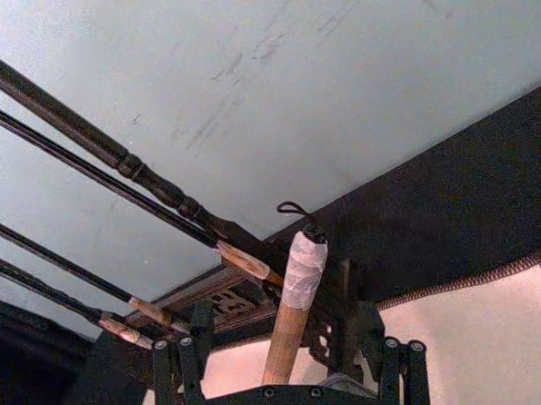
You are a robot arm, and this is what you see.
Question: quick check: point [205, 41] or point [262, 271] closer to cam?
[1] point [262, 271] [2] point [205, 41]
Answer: [1]

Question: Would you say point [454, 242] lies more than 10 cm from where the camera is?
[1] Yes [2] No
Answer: [1]

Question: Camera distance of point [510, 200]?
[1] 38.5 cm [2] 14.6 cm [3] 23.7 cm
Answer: [3]

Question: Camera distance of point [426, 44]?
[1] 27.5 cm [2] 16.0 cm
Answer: [1]

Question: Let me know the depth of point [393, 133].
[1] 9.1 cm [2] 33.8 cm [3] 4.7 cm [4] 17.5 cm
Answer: [2]

